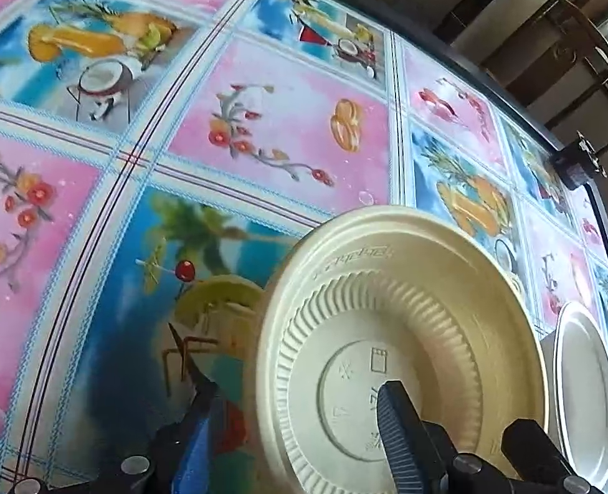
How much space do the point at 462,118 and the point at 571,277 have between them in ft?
0.632

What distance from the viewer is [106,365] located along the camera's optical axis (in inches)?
4.72

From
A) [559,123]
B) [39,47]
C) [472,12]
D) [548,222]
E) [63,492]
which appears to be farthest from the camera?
[472,12]

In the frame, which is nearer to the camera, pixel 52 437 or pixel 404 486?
pixel 404 486

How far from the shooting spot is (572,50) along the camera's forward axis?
106.0 centimetres

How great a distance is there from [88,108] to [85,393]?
5.32 inches

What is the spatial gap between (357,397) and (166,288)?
0.092 metres

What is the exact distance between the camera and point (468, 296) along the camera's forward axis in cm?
16.8

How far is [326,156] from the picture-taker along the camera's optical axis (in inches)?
8.52

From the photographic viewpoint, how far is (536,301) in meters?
0.264

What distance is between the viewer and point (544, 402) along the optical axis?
0.462ft

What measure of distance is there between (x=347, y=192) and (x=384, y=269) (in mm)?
64

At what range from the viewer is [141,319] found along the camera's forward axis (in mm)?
133

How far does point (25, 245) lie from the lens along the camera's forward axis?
0.123 m

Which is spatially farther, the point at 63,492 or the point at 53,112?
the point at 53,112

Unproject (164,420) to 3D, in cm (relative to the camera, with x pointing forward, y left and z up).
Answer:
(12.0, 5.0, -6.1)

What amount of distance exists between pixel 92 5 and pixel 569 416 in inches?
17.75

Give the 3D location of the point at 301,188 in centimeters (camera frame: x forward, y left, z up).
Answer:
(19.6, 0.1, 3.0)

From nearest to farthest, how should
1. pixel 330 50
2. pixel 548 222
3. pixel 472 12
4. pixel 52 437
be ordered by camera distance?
pixel 52 437 → pixel 330 50 → pixel 548 222 → pixel 472 12

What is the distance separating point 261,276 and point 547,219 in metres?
0.330

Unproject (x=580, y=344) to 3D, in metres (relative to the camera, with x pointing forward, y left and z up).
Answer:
(0.221, -0.203, -0.064)

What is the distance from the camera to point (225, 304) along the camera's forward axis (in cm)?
15.1

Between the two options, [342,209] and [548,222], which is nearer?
[342,209]
